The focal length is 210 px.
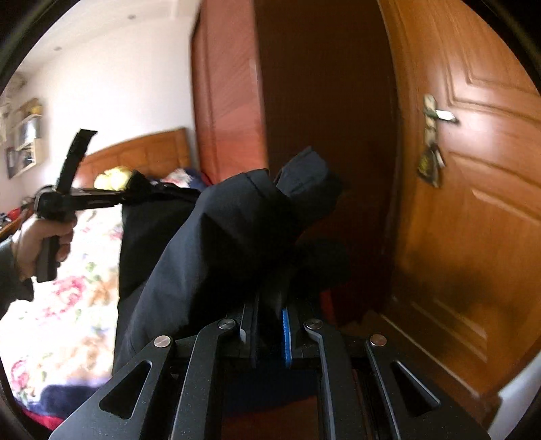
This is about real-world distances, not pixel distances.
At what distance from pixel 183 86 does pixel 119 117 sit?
728 millimetres

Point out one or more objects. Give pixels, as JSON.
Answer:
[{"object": "dark garment", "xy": [216, 237]}]

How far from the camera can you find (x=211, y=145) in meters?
1.08

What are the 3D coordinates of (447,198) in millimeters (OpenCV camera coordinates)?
(609, -108, 514)

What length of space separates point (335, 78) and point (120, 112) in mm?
2072

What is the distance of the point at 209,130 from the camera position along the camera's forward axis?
1045mm

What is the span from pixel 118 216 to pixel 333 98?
1229mm

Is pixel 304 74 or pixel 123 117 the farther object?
pixel 123 117

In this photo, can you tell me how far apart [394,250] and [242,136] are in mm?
778

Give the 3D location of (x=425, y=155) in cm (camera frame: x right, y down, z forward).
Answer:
(56.2, -26.8, 56.1)

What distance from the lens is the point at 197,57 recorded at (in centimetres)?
106.8

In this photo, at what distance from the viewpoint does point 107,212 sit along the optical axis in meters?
1.14

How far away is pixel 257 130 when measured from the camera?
489 mm

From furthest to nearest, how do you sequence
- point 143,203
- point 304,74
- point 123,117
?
point 123,117
point 304,74
point 143,203

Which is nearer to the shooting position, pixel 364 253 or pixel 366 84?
pixel 366 84

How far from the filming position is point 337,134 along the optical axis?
0.56 metres

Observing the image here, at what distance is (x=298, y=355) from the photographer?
0.206ft

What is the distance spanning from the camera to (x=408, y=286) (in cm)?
76.5
